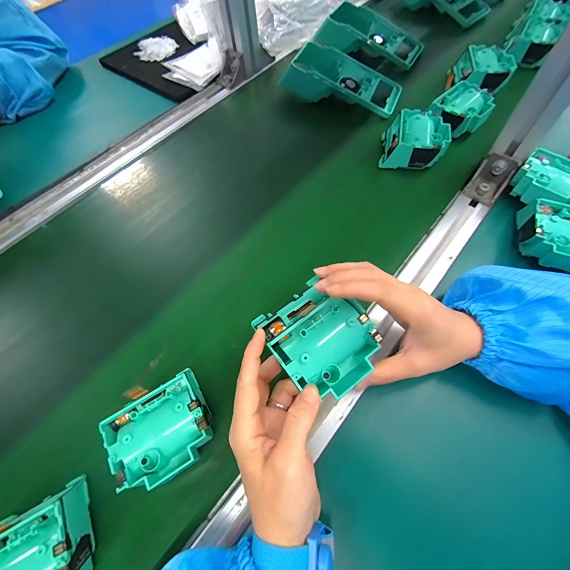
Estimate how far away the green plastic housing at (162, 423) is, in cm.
25.4
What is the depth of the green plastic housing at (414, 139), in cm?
40.9
